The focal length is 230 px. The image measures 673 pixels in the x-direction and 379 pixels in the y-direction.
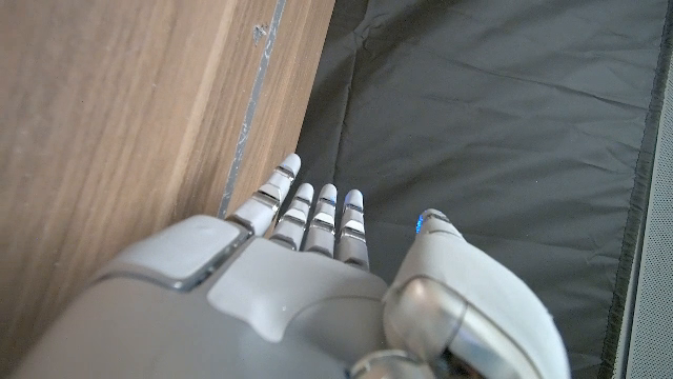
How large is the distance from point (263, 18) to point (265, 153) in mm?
144

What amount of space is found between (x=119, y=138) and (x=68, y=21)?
44mm

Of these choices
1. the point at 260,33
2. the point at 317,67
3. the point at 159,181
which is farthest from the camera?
the point at 317,67

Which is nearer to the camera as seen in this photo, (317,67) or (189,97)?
(189,97)

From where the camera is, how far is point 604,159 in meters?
0.574

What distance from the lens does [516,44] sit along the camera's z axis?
55.9cm

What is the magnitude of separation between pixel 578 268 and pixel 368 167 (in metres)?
0.564

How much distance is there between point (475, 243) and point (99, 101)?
0.637 m

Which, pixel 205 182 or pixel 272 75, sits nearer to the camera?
pixel 205 182

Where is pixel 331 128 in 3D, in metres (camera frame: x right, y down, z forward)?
(-0.020, -0.144, 0.530)

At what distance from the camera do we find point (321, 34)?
0.474m

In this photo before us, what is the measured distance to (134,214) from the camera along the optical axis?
13.2 centimetres

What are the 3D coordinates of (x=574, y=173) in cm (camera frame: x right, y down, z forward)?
(57.0, -5.5, 56.9)

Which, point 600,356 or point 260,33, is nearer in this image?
point 260,33

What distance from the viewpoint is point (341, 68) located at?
0.533 meters

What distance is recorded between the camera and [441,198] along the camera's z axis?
0.548 meters

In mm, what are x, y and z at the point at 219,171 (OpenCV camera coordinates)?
(-110, -22, 211)

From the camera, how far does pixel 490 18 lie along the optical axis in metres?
0.555

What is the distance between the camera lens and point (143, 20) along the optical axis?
11.0cm

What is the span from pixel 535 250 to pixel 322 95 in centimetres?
61.1

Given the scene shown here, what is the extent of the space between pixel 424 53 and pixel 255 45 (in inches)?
18.14

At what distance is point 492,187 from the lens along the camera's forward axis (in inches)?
21.89

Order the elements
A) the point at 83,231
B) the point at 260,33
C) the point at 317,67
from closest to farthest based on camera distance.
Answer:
the point at 83,231, the point at 260,33, the point at 317,67
